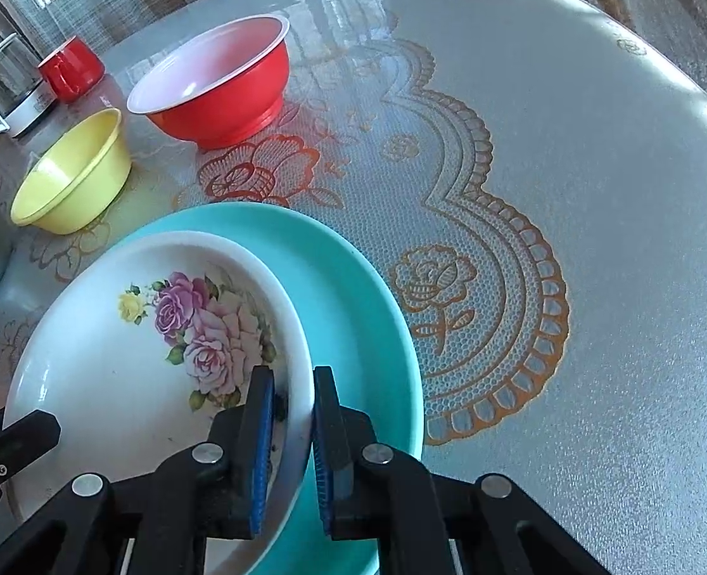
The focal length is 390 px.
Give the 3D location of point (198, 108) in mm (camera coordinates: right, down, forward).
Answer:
(-81, -97, 183)

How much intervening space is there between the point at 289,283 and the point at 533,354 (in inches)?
3.71

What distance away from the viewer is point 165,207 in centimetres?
21.2

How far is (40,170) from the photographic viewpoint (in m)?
0.234

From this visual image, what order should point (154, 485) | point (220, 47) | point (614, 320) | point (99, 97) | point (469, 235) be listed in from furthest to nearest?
point (99, 97) → point (220, 47) → point (469, 235) → point (614, 320) → point (154, 485)

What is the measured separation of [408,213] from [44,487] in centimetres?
20.8

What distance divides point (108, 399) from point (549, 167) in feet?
0.747

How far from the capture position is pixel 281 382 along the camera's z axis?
110 mm

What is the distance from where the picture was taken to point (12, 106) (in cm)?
41.1

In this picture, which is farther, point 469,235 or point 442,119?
point 442,119

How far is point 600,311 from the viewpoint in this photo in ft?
0.410

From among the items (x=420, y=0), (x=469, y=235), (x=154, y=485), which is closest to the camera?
(x=154, y=485)

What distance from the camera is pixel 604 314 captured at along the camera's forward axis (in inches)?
4.89

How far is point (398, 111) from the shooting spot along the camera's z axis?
206 mm

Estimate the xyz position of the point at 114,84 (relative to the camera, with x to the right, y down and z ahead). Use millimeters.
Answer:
(-310, -274, 396)

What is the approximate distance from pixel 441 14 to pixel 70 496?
370mm

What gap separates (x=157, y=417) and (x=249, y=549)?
0.074m

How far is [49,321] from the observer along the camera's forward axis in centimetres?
14.5

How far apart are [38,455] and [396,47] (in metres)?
0.330

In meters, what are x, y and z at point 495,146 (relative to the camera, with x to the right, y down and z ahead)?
(0.073, -0.068, 0.176)

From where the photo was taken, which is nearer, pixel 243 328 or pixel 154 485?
pixel 154 485

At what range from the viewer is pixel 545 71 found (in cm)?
20.0

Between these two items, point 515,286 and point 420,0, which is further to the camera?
point 420,0
